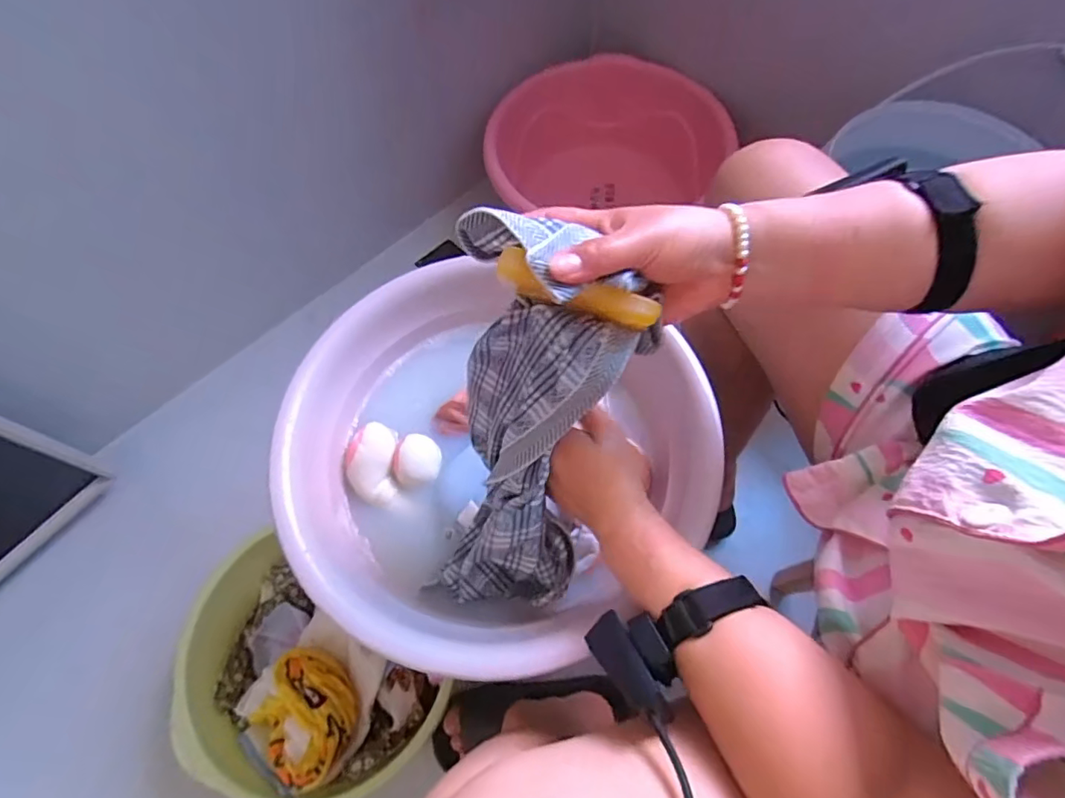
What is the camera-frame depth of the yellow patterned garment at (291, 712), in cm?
64.8
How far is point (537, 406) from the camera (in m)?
0.380
